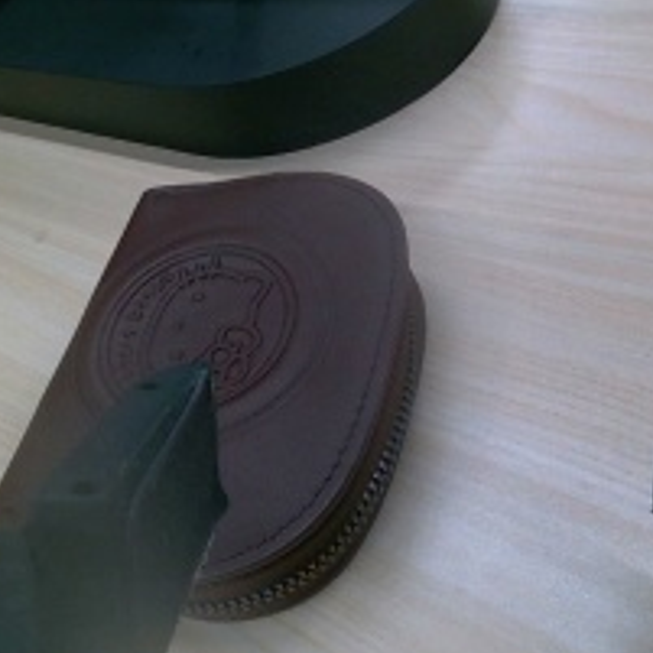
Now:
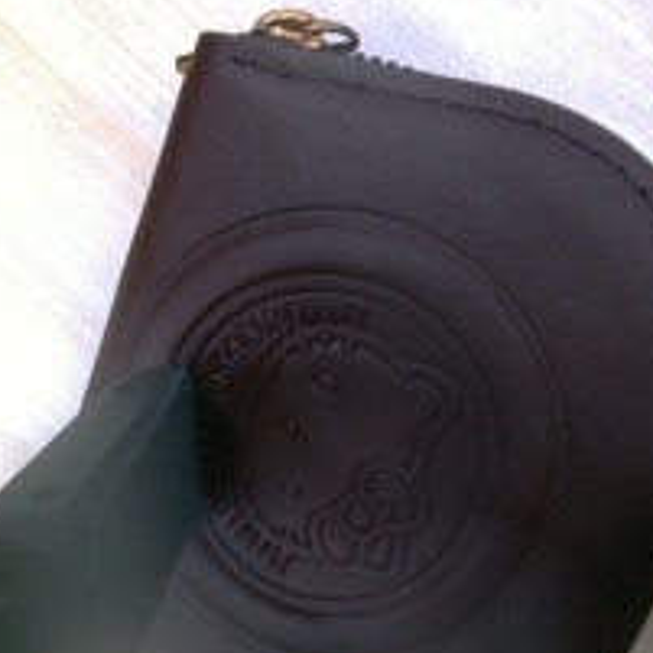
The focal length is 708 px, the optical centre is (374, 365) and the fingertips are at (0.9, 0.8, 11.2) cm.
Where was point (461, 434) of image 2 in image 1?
[274, 295]
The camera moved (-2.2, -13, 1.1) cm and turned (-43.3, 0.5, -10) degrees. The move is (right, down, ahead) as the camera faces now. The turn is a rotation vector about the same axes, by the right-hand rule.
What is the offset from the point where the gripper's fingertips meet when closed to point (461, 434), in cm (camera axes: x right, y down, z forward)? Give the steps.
In image 1: (274, 295)
Lens distortion: small
Corrected for the turn = (274, 295) rotated by (43.3, -0.5, 10) degrees = (300, -478)
Parallax in y = -478 − 434 = -912 px
Pixels from centre = -478 − 365 = -843 px
Depth = (focal length × move down − pixels from centre × move ahead) / parallax = (708 × (-13) − (-843) × 1.1) / (-912) = (-9204 − (-927.3)) / (-912) = -8276.7 / (-912) = 9.1 cm
Right of the camera = (x − centre x) × depth / focal length = (461 − 374) × 9.1 / 708 = 1.1 cm
Down from the camera = (y − centre y) × depth / focal length = (434 − 365) × 9.1 / 708 = 0.9 cm
From the fingertips = (right, down, depth) − fingertips = (1.1, 0.9, 9.1) − (0.9, 0.8, 11.2) = (0.2, 0.1, -2.1) cm
Between the fingers? yes
